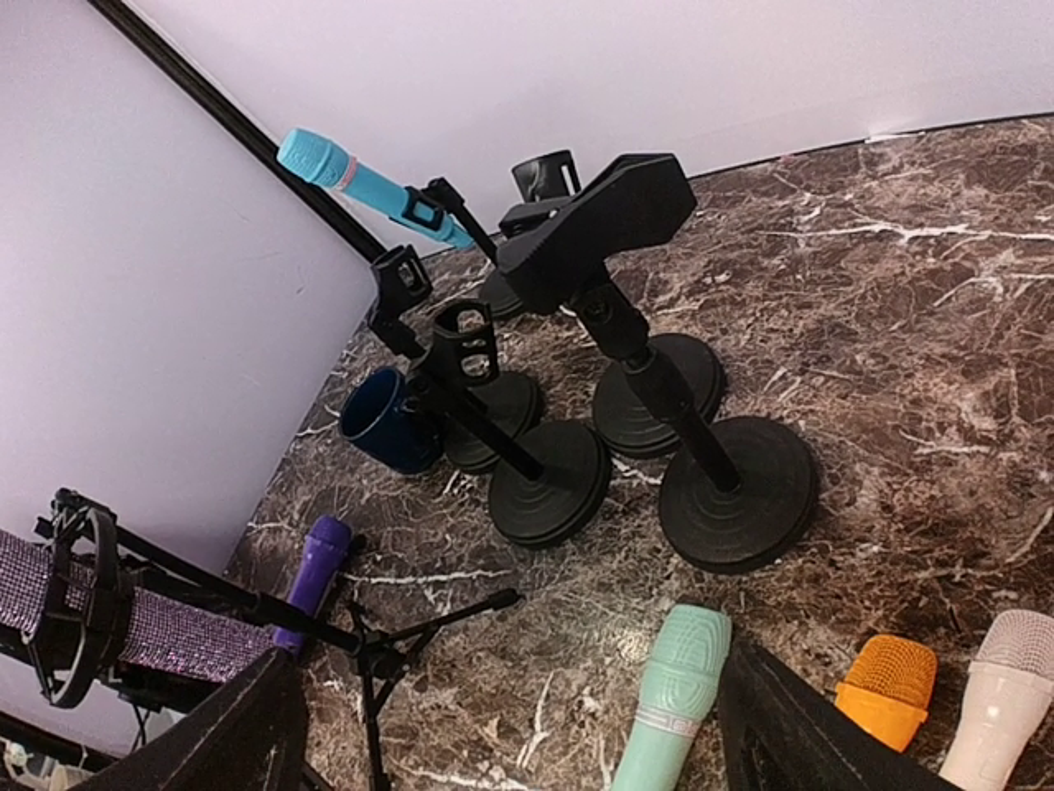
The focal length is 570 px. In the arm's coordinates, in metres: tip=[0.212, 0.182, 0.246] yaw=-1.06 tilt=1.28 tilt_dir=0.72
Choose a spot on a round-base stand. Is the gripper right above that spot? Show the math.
Round-base stand: pixel (736, 531)
Going straight down, the gripper lands at: (777, 753)
Gap right in the picture ≈ 0.006 m (measured parallel to the ground, though from here the point appears left of the landing spot)
Gap up in the picture ≈ 0.134 m
Picture right, in the arm's axes = (cos(yaw), sin(yaw)) = (cos(-1.06), sin(-1.06)) = (0.489, -0.872)
Picture up, in the arm's axes = (-sin(yaw), cos(yaw)) = (0.872, 0.489)
Move = gap right × picture right + gap up × picture up = 0.006 × (0.489, -0.872) + 0.134 × (0.872, 0.489) = (0.120, 0.060) m
Target = tip + move = (0.212, 0.182) + (0.120, 0.060) = (0.332, 0.242) m
Length of the move = √(0.120² + 0.060²) = 0.134 m
Lined up (within 0.02 m)? 0.134 ≥ 0.02, so no
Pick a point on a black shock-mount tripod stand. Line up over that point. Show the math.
Black shock-mount tripod stand: pixel (389, 668)
Going straight down, the gripper lands at: (777, 753)
Gap right in the picture ≈ -0.270 m
Gap up in the picture ≈ 0.099 m
Picture right, in the arm's axes = (cos(yaw), sin(yaw)) = (cos(-1.06), sin(-1.06)) = (0.489, -0.872)
Picture up, in the arm's axes = (-sin(yaw), cos(yaw)) = (0.872, 0.489)
Move = gap right × picture right + gap up × picture up = -0.270 × (0.489, -0.872) + 0.099 × (0.872, 0.489) = (-0.046, 0.284) m
Target = tip + move = (0.212, 0.182) + (-0.046, 0.284) = (0.166, 0.466) m
Length of the move = √((-0.046)² + 0.284²) = 0.288 m
Already lined up (within 0.02 m)? 0.288 ≥ 0.02, so no
